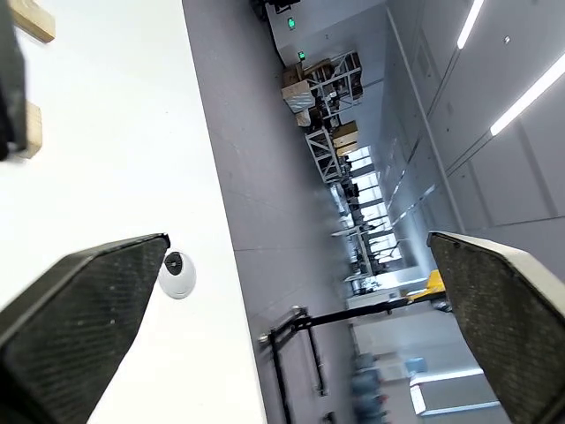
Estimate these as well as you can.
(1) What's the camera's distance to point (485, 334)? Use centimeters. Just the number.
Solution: 7.1
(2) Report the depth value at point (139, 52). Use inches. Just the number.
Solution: 13.8
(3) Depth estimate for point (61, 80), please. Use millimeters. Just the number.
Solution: 235
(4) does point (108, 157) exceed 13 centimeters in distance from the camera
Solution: yep
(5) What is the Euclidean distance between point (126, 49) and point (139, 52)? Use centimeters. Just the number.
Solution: 2.3
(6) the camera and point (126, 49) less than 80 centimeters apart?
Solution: yep
